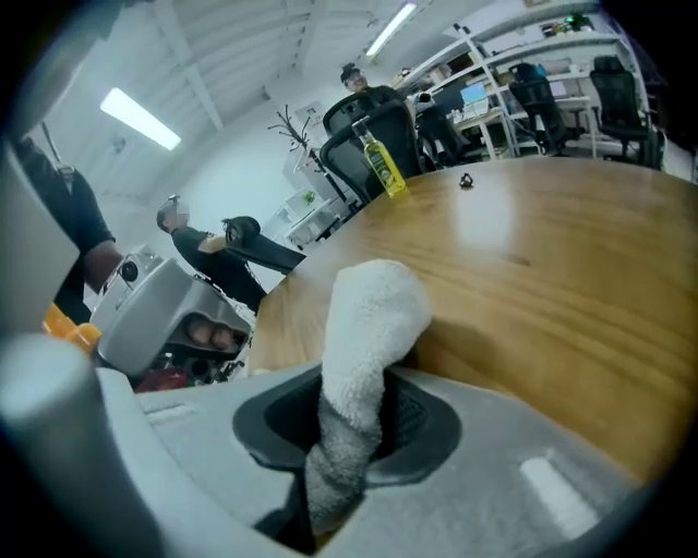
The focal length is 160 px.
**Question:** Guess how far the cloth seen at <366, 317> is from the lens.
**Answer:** It's about 8.9 centimetres away.

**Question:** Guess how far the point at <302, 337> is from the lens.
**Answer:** It's about 21.5 centimetres away.

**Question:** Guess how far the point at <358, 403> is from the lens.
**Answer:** It's about 7.2 centimetres away.

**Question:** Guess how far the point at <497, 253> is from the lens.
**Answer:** It's about 12.1 centimetres away.

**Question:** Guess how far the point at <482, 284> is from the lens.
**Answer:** It's about 11.4 centimetres away.

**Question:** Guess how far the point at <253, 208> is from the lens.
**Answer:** It's about 224.7 centimetres away.

